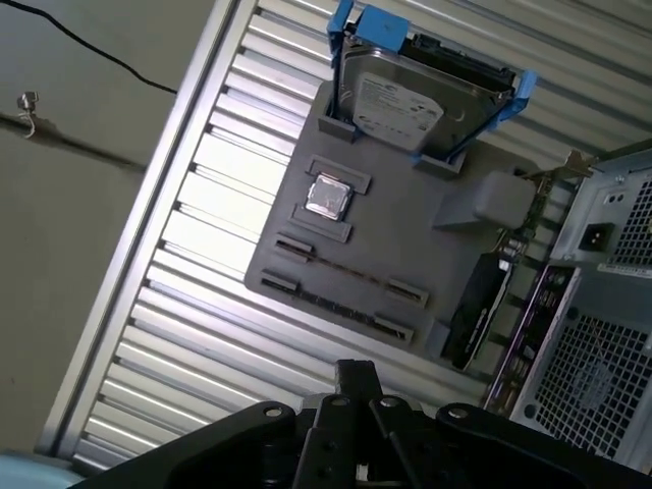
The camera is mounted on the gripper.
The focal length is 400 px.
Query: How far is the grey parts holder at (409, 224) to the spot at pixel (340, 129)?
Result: 10.5 cm
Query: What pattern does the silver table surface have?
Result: Parallel ridges or slats
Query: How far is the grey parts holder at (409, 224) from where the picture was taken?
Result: 36.9 cm
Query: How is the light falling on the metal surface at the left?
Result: Bright, with shiny glare
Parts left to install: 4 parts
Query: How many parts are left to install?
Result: 4 parts
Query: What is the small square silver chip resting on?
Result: The chip is resting on the grey parts holder.
